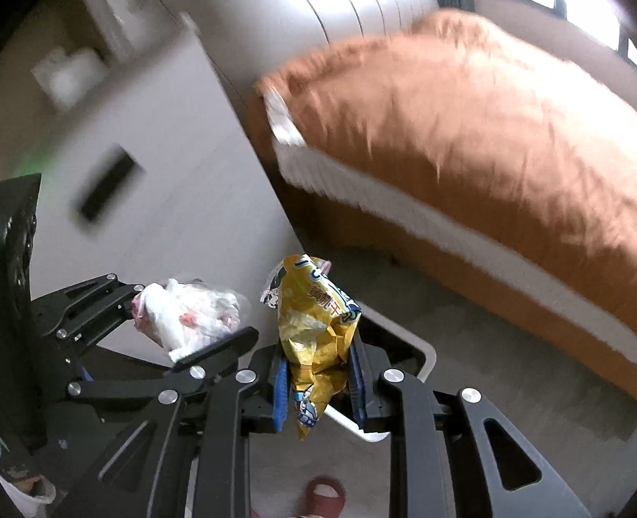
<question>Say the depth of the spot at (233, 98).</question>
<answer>45.3 cm</answer>
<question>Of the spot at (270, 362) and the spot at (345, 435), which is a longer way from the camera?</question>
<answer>the spot at (345, 435)</answer>
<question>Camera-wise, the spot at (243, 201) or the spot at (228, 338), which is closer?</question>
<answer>the spot at (228, 338)</answer>
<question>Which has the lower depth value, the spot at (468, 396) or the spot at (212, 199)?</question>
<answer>the spot at (468, 396)</answer>
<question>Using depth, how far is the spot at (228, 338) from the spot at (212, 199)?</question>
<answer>22.9 cm</answer>
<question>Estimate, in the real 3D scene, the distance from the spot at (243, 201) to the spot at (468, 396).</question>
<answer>34.8 cm</answer>
